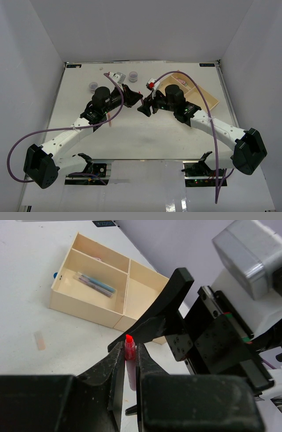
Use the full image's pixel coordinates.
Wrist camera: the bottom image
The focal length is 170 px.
Distance of the thin pink pen at pixel [129, 353] from the lens? Tell me briefly.
Answer: 13.7 cm.
